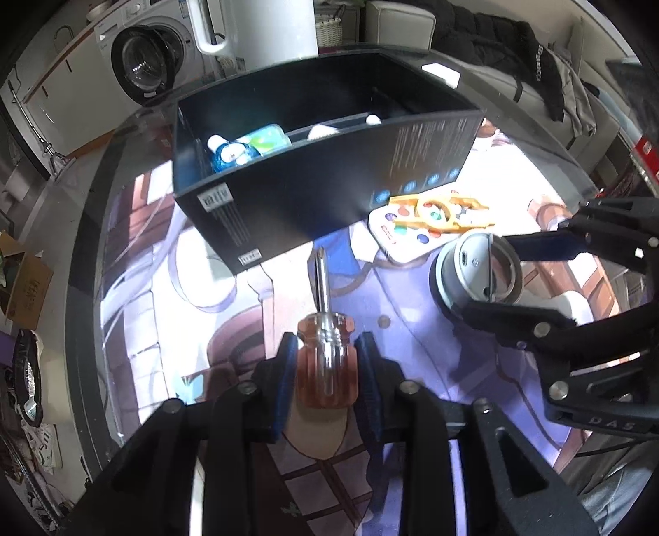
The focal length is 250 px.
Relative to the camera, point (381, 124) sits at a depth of 96 mm.
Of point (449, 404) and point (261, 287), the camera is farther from point (261, 287).
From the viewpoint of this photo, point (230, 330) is 134 mm away.
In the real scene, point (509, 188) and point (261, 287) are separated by 226 mm, point to point.
